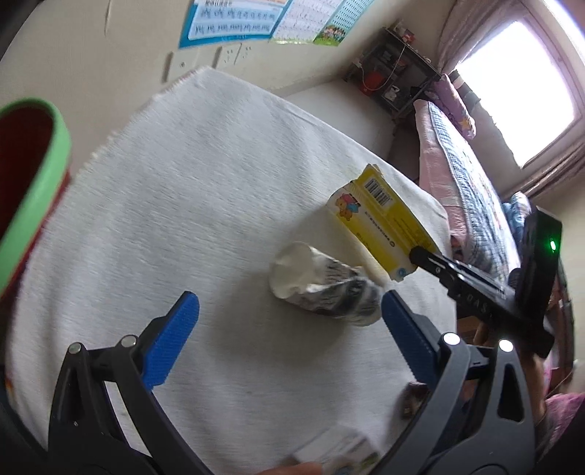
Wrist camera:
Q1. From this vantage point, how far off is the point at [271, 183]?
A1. ~8.7 in

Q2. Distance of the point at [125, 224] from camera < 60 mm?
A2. No

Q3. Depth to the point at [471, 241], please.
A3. ~13.8 in

